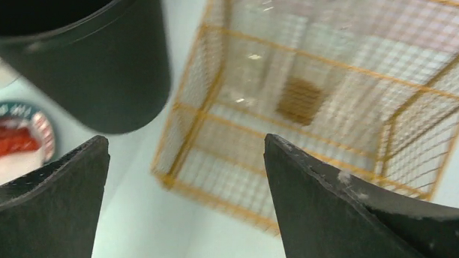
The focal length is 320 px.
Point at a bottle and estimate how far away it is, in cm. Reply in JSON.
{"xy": [331, 42], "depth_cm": 30.6}
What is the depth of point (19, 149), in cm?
49.0
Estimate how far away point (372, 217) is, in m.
0.065
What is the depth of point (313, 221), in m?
0.093
